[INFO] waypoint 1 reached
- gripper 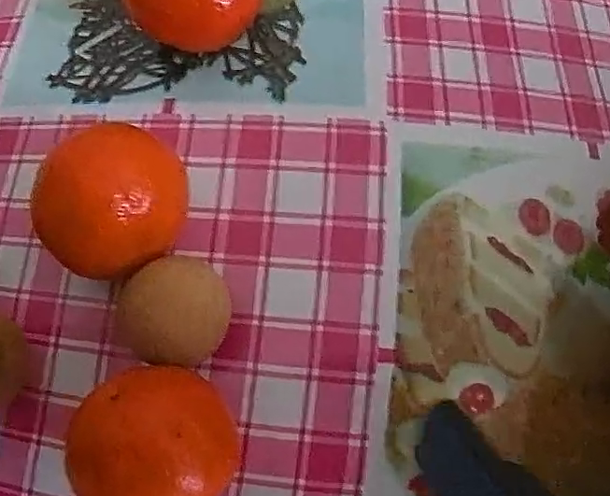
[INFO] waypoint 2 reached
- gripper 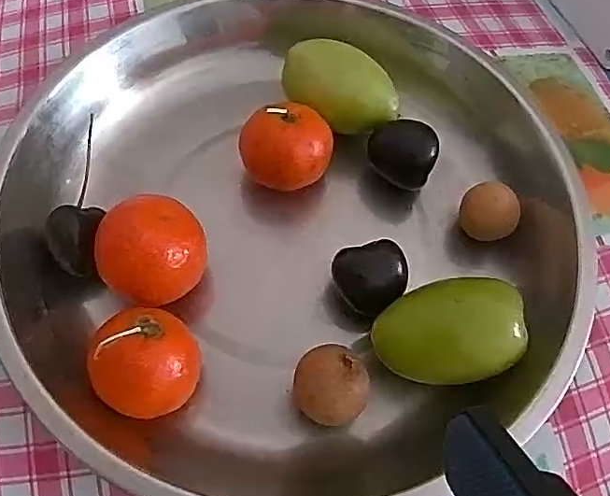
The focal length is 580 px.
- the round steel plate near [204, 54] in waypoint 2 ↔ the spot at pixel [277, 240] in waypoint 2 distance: 3.9 inches
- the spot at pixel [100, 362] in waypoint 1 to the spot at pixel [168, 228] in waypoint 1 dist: 1.6 inches
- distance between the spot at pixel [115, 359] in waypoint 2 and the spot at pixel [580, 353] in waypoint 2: 6.0 inches
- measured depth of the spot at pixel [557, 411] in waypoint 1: 5.0 inches
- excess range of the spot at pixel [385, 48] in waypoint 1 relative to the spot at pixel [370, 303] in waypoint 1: 0.9 inches
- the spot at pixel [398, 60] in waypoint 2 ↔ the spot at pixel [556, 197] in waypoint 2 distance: 3.9 inches
